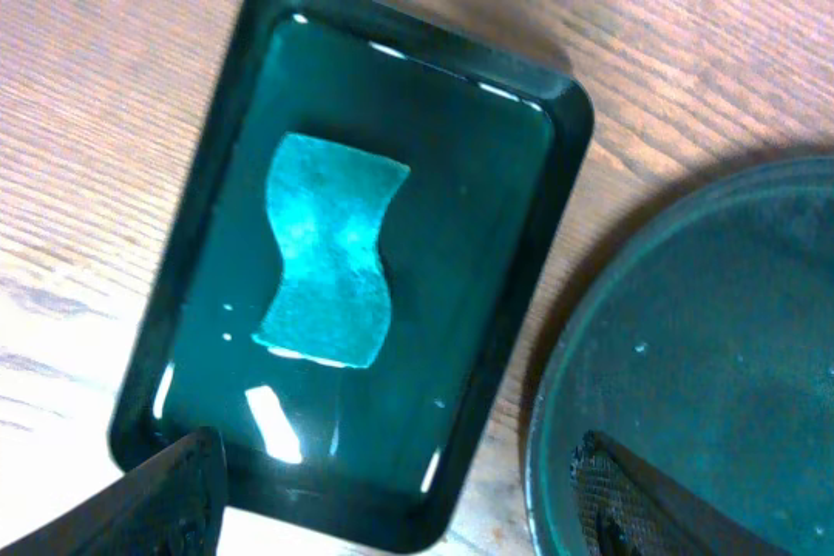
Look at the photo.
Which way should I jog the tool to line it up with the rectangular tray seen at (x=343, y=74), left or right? In the photo, the rectangular tray seen at (x=343, y=74) is found to the left of the gripper.
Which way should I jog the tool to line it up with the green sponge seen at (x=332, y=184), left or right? In the photo, the green sponge seen at (x=332, y=184) is found to the left of the gripper.
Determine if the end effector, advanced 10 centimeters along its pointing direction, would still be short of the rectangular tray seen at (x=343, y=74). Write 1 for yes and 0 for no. 1
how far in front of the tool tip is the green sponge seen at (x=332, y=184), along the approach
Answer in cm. The gripper's remaining advance to be level with the green sponge seen at (x=332, y=184) is 18.2 centimeters.
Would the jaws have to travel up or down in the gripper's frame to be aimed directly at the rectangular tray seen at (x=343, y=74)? To aim directly at the rectangular tray seen at (x=343, y=74), the end effector must shift, in its own frame, up.
